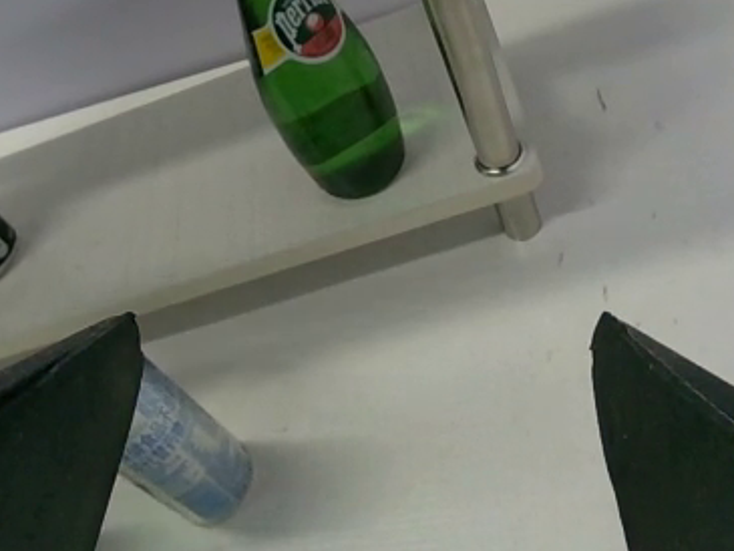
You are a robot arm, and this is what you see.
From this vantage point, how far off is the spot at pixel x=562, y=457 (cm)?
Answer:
~40.7cm
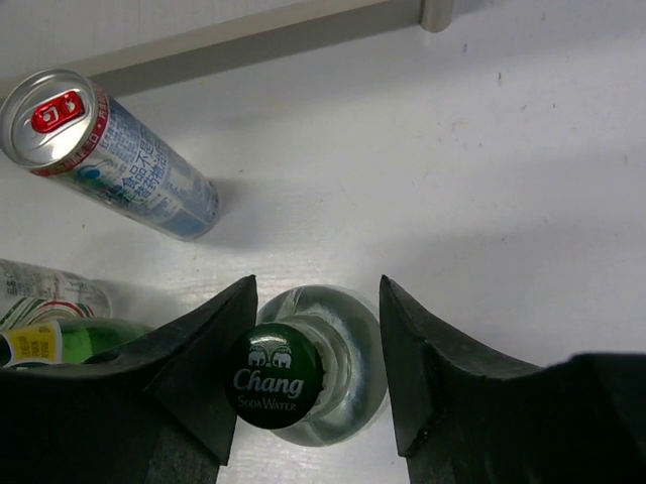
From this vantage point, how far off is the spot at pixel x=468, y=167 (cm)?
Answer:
~27.9cm
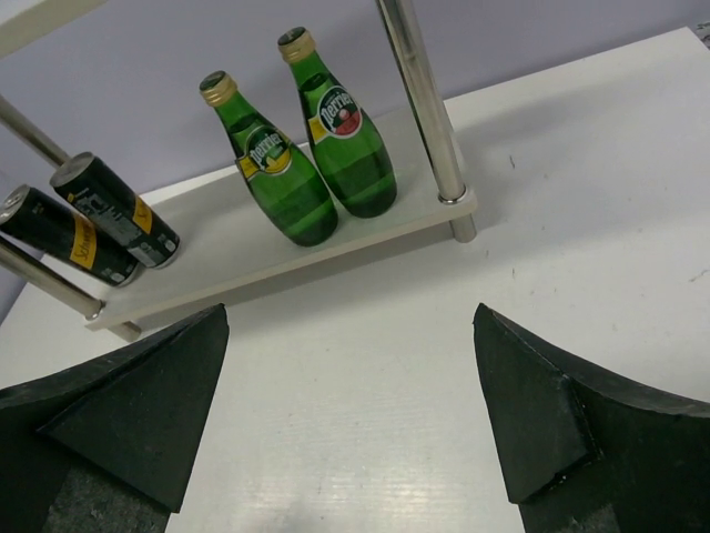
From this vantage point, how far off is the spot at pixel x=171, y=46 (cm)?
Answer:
~60.4cm
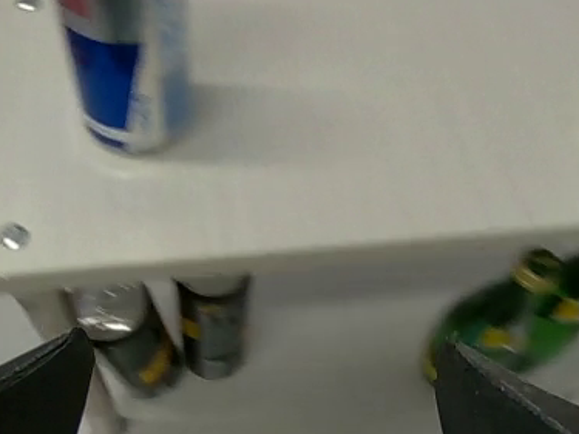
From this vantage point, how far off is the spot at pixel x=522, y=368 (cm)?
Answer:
~54.5cm
